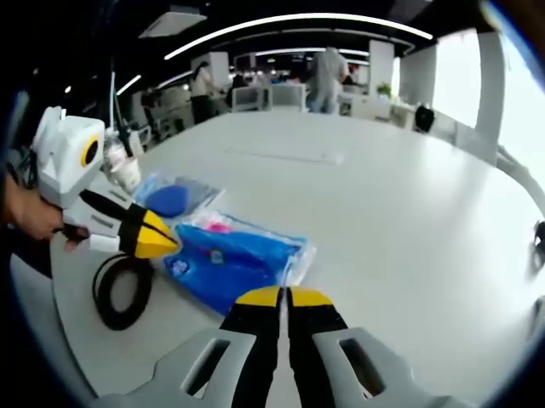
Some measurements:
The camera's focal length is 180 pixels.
[request] camera distance: the surface at (281, 84) less than the surface at (185, 301)? Answer yes or no.
[reply] no
[request] camera to the surface at (353, 275) distance pls
A rough figure will do.
[reply] 0.17 metres
[request] Need depth of the surface at (291, 264) from the camera. A rough figure will do.
[reply] 0.15 metres
[request] I'd like the distance from the camera to the surface at (149, 115). A rough figure will do.
[reply] 3.33 metres
[request] I'm trying to figure out if the surface at (303, 246) or the surface at (209, 133) is closer to the camera. Which?
[reply] the surface at (303, 246)
[request] Distance between the surface at (353, 275) and the surface at (291, 264) please
A rough figure will do.
[reply] 0.08 metres
[request] Say how far the surface at (209, 133) is from the surface at (149, 115). A rough figure will do.
[reply] 4.64 metres
[request] Taking depth into account, what's the distance between the surface at (281, 84) and the surface at (185, 301)? A rough figure will do.
[reply] 2.28 metres
